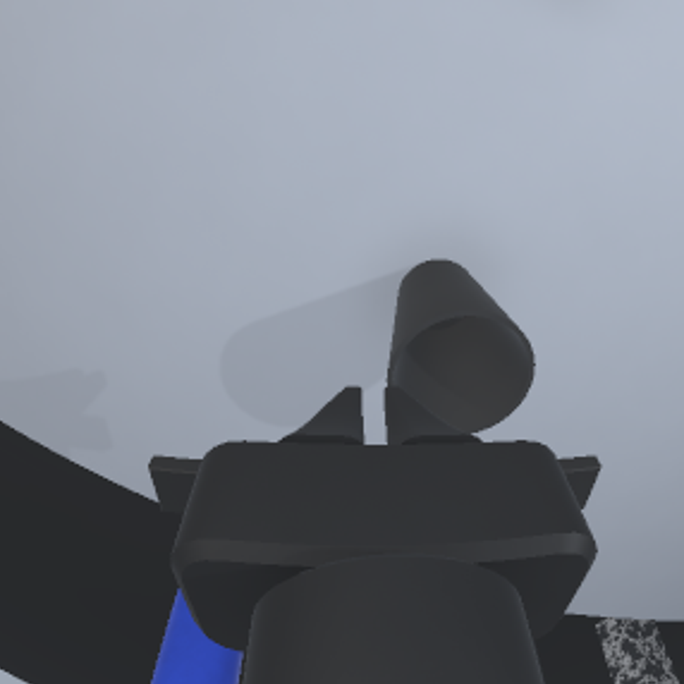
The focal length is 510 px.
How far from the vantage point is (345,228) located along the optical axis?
0.309 metres

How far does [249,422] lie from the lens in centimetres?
38.8

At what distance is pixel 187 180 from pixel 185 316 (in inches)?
3.82

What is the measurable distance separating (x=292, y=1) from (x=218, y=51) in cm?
5.3

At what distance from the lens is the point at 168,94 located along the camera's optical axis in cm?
27.0

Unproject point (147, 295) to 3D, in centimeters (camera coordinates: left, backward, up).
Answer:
(13.7, -33.8, 3.0)

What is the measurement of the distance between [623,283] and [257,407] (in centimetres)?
28.4

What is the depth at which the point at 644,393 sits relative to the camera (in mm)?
366

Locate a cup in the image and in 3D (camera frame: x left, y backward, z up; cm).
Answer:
(457, 352), at (-7.3, -31.3, -0.7)

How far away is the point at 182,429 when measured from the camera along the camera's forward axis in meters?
0.396

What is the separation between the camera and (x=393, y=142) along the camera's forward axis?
0.281 metres

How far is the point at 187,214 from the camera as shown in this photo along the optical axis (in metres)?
0.308

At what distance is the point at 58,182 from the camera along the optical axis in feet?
0.982

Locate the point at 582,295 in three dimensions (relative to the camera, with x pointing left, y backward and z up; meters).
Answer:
(-0.167, -0.325, 0.029)
